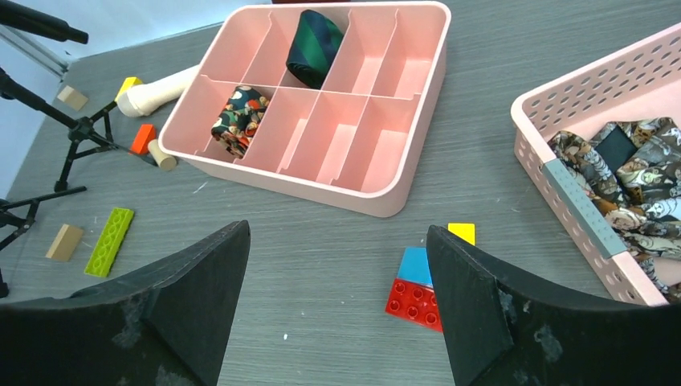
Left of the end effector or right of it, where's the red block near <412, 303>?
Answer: right
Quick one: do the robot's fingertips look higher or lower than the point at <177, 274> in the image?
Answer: higher
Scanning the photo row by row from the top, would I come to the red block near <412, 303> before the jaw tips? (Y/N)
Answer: N
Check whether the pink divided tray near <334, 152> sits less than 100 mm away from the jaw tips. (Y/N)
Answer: N
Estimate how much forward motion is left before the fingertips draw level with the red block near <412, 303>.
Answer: ~0.036 m
